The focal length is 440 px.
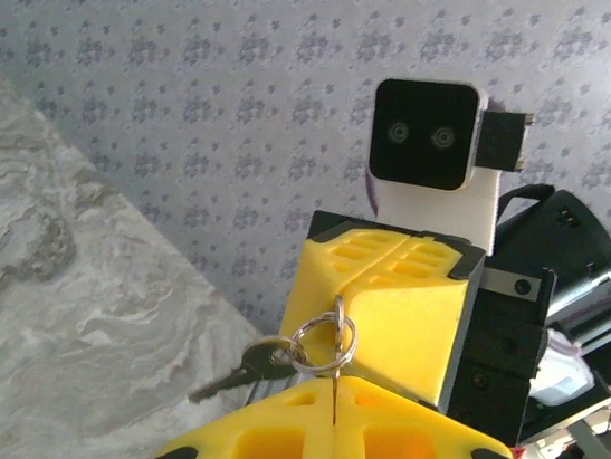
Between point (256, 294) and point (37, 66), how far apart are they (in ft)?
1.667

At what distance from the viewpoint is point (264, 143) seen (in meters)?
0.687

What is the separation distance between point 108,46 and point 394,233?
683 millimetres

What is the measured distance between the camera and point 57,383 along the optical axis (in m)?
0.435

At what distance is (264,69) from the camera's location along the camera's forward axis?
651 mm

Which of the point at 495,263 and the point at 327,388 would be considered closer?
the point at 327,388

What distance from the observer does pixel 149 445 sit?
46.3 centimetres

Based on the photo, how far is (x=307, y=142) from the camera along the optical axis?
2.210 feet

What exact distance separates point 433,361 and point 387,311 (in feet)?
0.066

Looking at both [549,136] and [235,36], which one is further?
[235,36]

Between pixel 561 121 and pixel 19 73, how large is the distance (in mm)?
832

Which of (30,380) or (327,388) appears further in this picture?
(30,380)

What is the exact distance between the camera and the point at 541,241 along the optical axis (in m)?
0.218

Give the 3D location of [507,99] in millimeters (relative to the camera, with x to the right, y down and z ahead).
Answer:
(282, -181, 598)

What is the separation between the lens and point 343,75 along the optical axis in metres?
0.632

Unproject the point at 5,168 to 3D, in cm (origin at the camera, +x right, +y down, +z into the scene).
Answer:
(-37.1, -7.6, 55.7)

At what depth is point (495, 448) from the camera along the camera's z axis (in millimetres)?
61

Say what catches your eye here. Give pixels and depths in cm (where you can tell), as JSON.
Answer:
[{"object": "key ring", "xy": [324, 342]}, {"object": "marbled table", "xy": [66, 306], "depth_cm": 49.7}]
